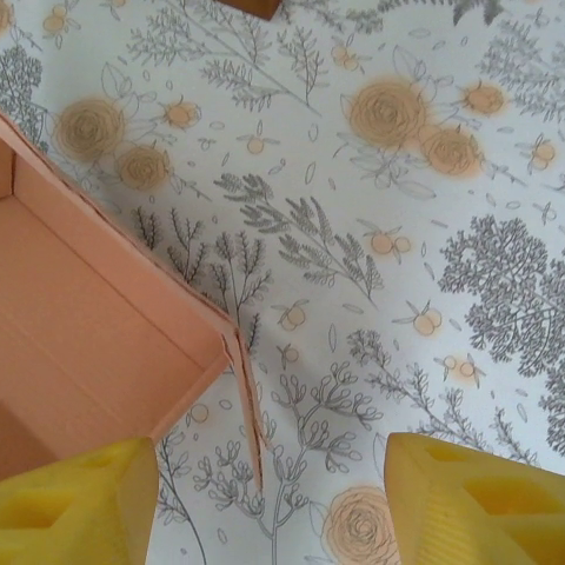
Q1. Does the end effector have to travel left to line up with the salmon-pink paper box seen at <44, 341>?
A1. Yes.

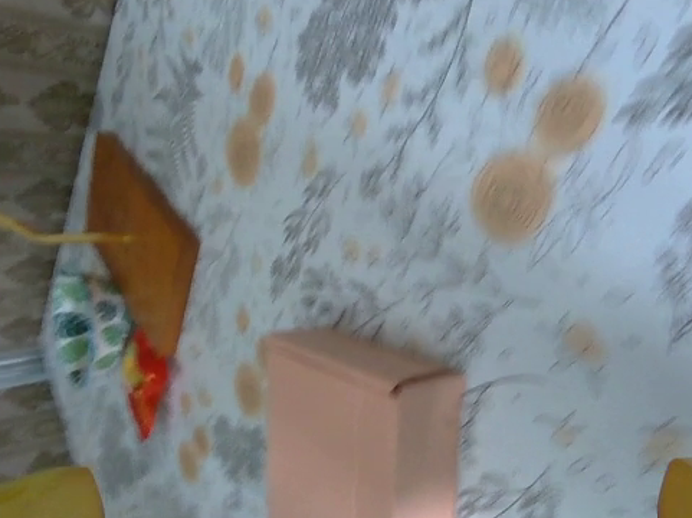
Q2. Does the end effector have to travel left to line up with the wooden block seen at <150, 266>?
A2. Yes.

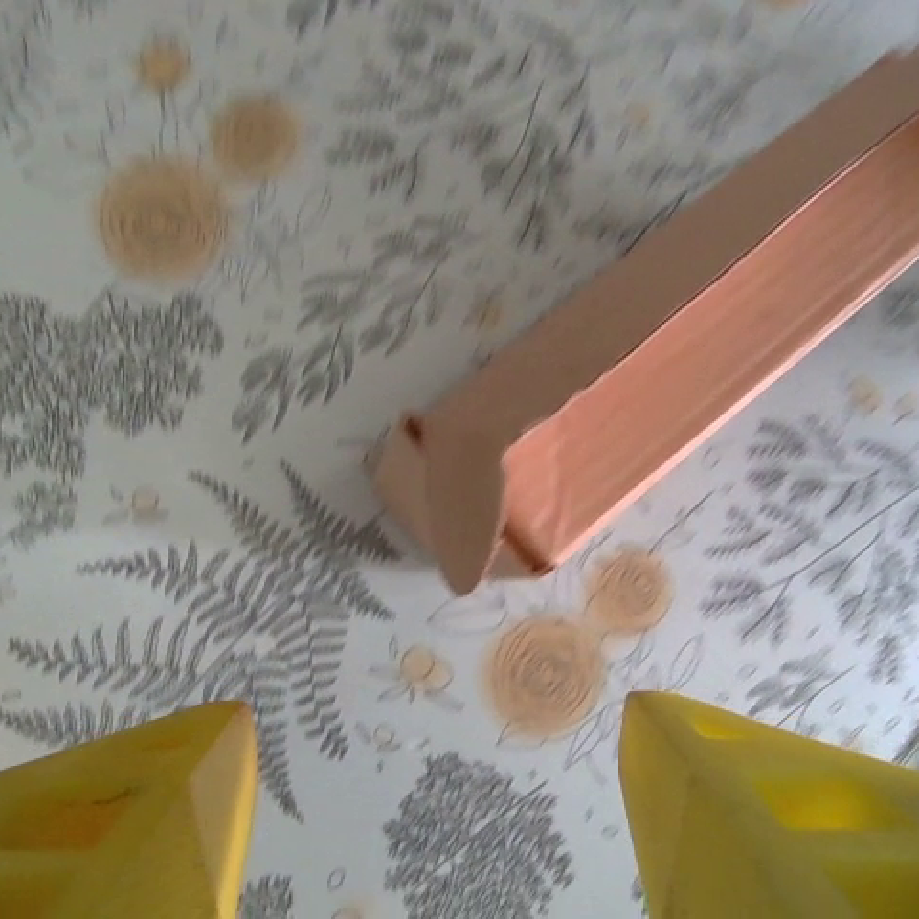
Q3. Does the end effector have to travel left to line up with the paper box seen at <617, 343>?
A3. No.

